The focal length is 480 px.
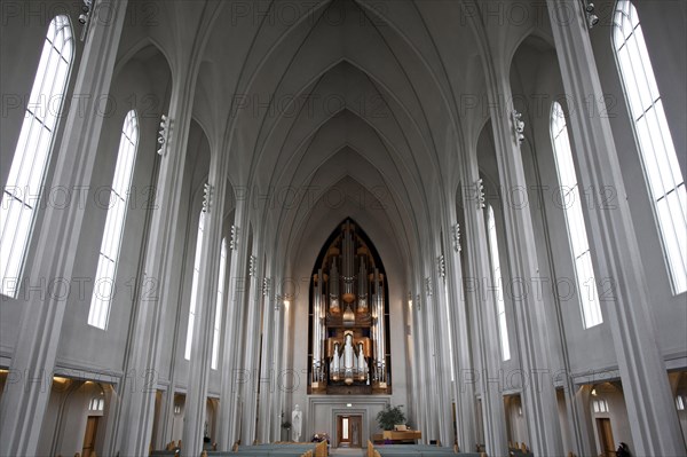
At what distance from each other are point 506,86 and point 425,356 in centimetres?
1581

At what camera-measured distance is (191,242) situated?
1894 centimetres

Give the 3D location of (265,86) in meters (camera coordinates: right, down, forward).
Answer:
(-2.93, -5.30, 17.84)

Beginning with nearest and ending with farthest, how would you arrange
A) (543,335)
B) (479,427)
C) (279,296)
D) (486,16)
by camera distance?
(543,335) → (486,16) → (479,427) → (279,296)

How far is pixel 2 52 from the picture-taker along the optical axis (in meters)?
9.00

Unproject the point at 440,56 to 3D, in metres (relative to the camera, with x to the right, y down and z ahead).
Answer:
(3.08, -5.47, 15.22)

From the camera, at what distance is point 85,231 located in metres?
12.0

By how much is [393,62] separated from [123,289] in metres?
12.4

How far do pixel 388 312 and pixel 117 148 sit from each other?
2012 centimetres

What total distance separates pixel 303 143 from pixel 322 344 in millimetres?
12233

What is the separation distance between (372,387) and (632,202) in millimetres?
20880

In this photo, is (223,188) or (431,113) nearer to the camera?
(223,188)

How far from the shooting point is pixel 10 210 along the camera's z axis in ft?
29.7

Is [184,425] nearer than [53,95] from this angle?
No

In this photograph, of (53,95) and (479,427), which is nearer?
(53,95)

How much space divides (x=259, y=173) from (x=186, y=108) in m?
9.35

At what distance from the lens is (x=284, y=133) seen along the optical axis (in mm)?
21219

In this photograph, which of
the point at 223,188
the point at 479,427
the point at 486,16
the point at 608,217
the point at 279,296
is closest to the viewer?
the point at 608,217

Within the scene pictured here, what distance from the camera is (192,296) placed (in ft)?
62.3

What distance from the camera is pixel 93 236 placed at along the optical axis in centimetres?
1244

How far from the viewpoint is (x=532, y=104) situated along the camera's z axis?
575 inches

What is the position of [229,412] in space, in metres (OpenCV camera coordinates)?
(-3.80, 6.15, 15.94)

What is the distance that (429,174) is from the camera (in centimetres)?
2111
